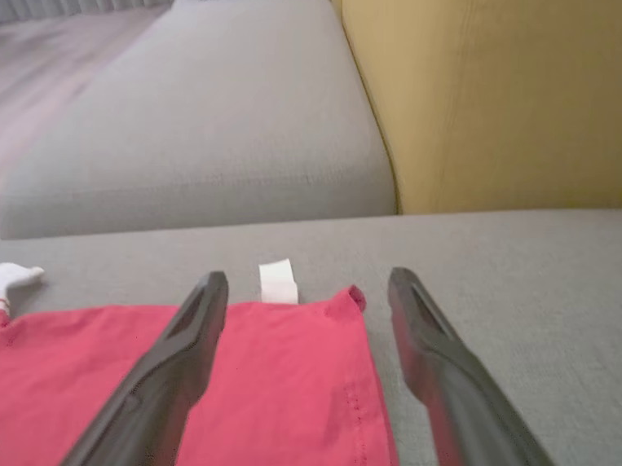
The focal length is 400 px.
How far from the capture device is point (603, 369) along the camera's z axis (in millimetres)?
237

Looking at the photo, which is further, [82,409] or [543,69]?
[543,69]

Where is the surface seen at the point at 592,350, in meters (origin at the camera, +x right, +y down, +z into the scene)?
(0.175, 0.074, 0.247)

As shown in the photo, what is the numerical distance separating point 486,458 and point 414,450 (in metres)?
0.163

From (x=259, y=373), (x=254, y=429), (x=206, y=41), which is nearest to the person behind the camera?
(x=254, y=429)

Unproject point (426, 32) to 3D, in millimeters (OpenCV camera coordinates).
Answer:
(119, -206, 422)

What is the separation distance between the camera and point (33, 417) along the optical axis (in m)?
0.221

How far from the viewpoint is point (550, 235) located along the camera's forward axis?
1.142ft

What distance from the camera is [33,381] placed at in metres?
0.240

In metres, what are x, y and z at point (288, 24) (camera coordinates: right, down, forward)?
(-0.055, -0.504, 0.989)

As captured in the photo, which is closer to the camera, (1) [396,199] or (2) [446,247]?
(2) [446,247]

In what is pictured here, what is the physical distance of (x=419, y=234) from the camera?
1.167ft

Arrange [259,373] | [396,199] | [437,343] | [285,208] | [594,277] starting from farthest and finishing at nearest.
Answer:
[396,199]
[285,208]
[594,277]
[259,373]
[437,343]

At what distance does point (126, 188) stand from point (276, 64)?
395 mm

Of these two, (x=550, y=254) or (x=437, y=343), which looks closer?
(x=437, y=343)

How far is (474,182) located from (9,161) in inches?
59.07

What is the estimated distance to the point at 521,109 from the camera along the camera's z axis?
39.9 cm

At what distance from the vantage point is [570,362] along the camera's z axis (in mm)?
241

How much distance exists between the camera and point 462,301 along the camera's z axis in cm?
28.3

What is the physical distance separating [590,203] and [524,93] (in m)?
0.177

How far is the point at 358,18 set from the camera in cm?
89.0

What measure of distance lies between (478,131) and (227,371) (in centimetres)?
34.5

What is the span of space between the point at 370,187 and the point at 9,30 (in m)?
3.713
